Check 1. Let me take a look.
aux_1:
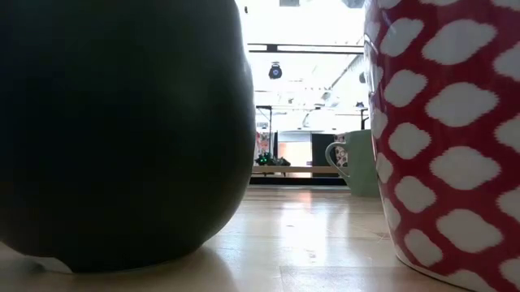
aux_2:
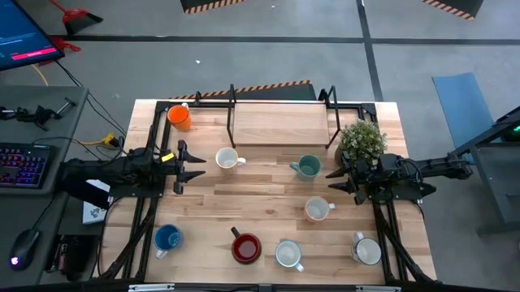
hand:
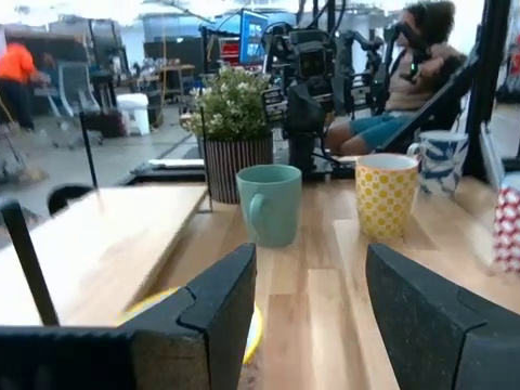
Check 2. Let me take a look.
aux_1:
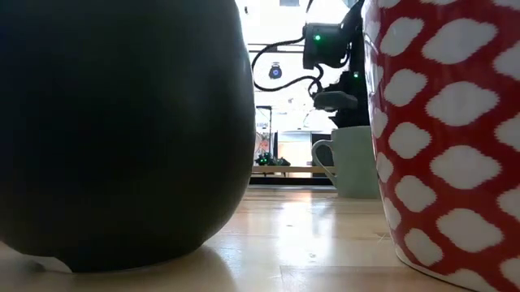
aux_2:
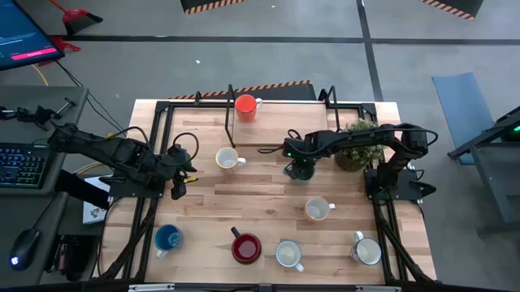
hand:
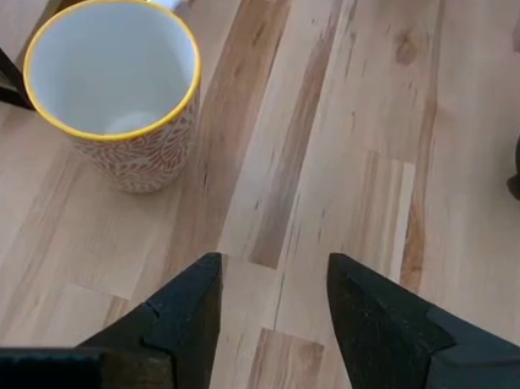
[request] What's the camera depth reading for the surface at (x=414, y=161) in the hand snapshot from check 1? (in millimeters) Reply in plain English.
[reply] Approximately 507 millimetres.
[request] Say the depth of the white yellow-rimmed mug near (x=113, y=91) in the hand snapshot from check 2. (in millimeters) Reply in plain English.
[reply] Roughly 265 millimetres.
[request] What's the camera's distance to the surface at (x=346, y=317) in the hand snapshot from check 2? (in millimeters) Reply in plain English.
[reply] Roughly 93 millimetres.
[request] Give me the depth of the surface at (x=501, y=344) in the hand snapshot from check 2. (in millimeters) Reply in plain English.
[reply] I'd say 63 millimetres.
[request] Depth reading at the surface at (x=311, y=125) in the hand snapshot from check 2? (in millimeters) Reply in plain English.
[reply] Looks like 320 millimetres.
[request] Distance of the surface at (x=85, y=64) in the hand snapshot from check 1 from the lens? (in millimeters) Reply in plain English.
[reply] 4485 millimetres or so.
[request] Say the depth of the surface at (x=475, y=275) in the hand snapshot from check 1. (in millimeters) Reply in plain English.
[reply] 384 millimetres or so.
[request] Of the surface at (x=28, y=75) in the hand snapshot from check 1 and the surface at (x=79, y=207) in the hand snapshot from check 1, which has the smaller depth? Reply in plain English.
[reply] The surface at (x=79, y=207) in the hand snapshot from check 1 is closer.
